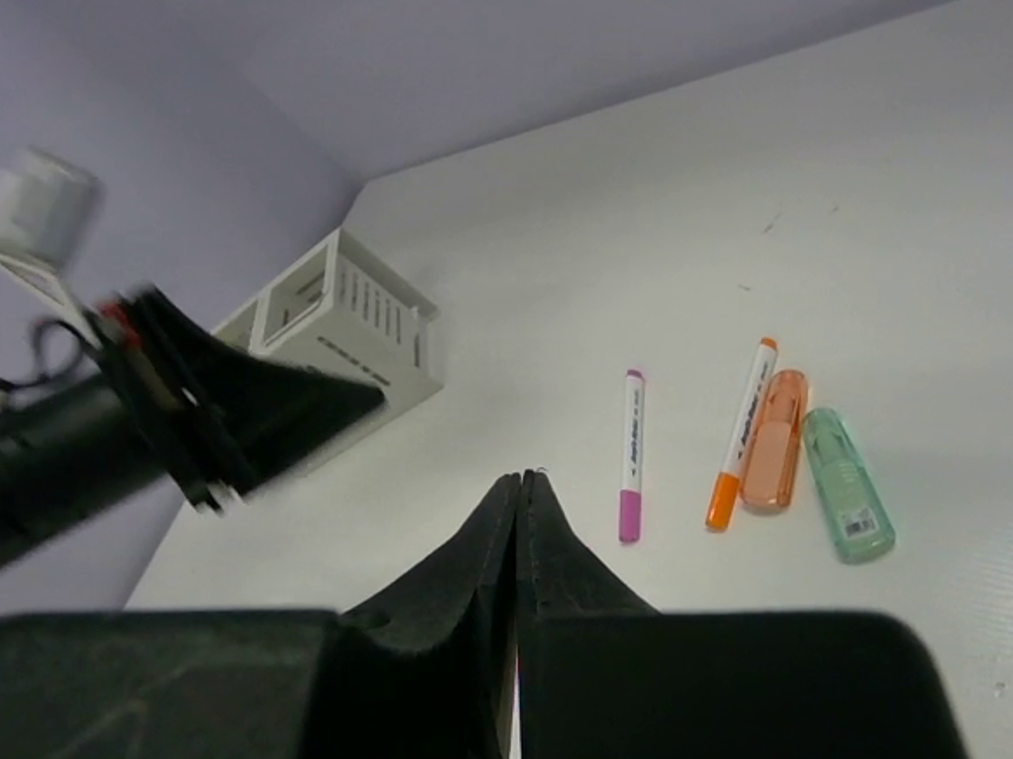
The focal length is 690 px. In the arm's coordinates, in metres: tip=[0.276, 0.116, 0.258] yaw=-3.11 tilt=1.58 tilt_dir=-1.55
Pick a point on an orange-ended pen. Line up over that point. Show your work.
Orange-ended pen: at (727, 485)
Going straight down, the gripper lands at: (848, 732)
Error right in the picture ≈ -0.026 m
Error up in the picture ≈ 0.131 m
Picture right, in the arm's axes = (cos(yaw), sin(yaw)) = (cos(-3.11), sin(-3.11)) = (-1.000, -0.032)
Picture up, in the arm's axes = (-sin(yaw), cos(yaw)) = (0.032, -1.000)
Move = error right × picture right + error up × picture up = -0.026 × (-1.000, -0.032) + 0.131 × (0.032, -1.000) = (0.030, -0.130) m
New position = tip + move = (0.276, 0.116) + (0.030, -0.130) = (0.306, -0.014) m
Distance to move = √(0.030² + (-0.130)²) = 0.133 m
Lined up before the move (within 0.02 m)? 0.133 ≥ 0.02, so no
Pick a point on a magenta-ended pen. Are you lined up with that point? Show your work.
Magenta-ended pen: at (635, 381)
Going straight down, the gripper lands at: (848, 732)
Error right in the picture ≈ -0.074 m
Error up in the picture ≈ 0.234 m
Picture right, in the arm's axes = (cos(yaw), sin(yaw)) = (cos(-3.11), sin(-3.11)) = (-1.000, -0.032)
Picture up, in the arm's axes = (-sin(yaw), cos(yaw)) = (0.032, -1.000)
Move = error right × picture right + error up × picture up = -0.074 × (-1.000, -0.032) + 0.234 × (0.032, -1.000) = (0.081, -0.232) m
New position = tip + move = (0.276, 0.116) + (0.081, -0.232) = (0.357, -0.116) m
Distance to move = √(0.081² + (-0.232)²) = 0.246 m
Lined up (within 0.02 m)? 0.246 ≥ 0.02, so no
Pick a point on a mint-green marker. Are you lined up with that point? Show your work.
Mint-green marker: at (862, 532)
Going straight down, the gripper lands at: (848, 732)
Error right in the picture ≈ 0.034 m
Error up in the picture ≈ 0.078 m
Picture right, in the arm's axes = (cos(yaw), sin(yaw)) = (cos(-3.11), sin(-3.11)) = (-1.000, -0.032)
Picture up, in the arm's axes = (-sin(yaw), cos(yaw)) = (0.032, -1.000)
Move = error right × picture right + error up × picture up = 0.034 × (-1.000, -0.032) + 0.078 × (0.032, -1.000) = (-0.032, -0.079) m
New position = tip + move = (0.276, 0.116) + (-0.032, -0.079) = (0.244, 0.037) m
Distance to move = √((-0.032)² + (-0.079)²) = 0.085 m
Lined up (within 0.02 m)? 0.085 ≥ 0.02, so no
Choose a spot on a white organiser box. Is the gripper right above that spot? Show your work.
White organiser box: at (341, 315)
Going straight down, the gripper lands at: (848, 732)
Error right in the picture ≈ -0.260 m
Error up in the picture ≈ 0.317 m
Picture right, in the arm's axes = (cos(yaw), sin(yaw)) = (cos(-3.11), sin(-3.11)) = (-1.000, -0.032)
Picture up, in the arm's axes = (-sin(yaw), cos(yaw)) = (0.032, -1.000)
Move = error right × picture right + error up × picture up = -0.260 × (-1.000, -0.032) + 0.317 × (0.032, -1.000) = (0.270, -0.309) m
New position = tip + move = (0.276, 0.116) + (0.270, -0.309) = (0.546, -0.193) m
Distance to move = √(0.270² + (-0.309)²) = 0.410 m
Lined up (within 0.02 m)? 0.410 ≥ 0.02, so no
